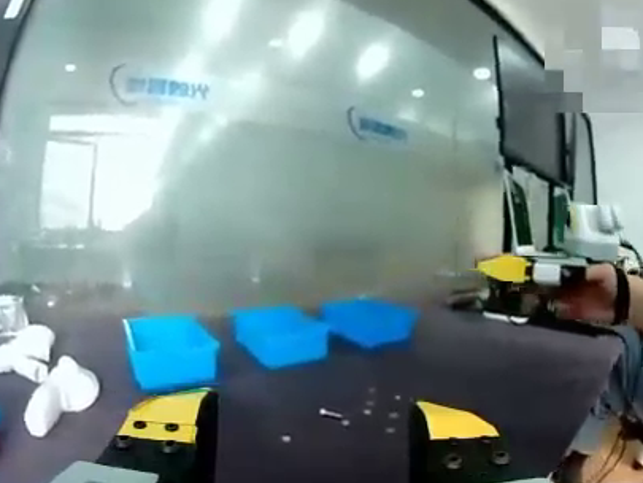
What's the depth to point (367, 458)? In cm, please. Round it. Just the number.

27

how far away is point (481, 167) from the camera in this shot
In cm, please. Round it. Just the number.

129

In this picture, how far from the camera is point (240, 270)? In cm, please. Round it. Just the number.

78

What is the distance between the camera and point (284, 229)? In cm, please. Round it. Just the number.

84

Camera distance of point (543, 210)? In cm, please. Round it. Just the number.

135

